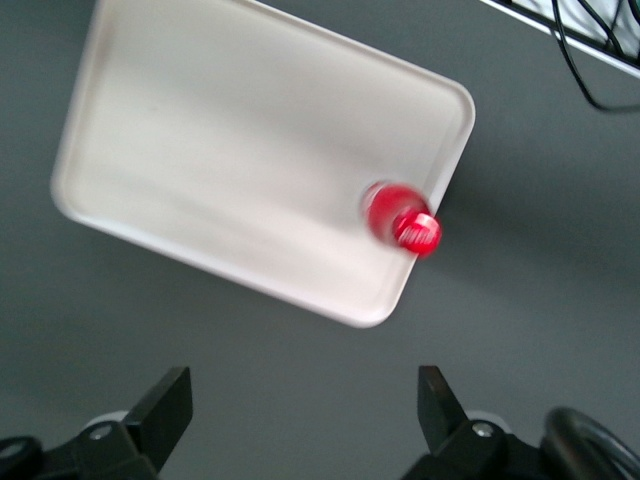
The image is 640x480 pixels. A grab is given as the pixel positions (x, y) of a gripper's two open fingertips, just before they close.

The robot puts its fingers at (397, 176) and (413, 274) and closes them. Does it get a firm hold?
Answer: Yes

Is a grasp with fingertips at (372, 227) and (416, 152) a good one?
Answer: No

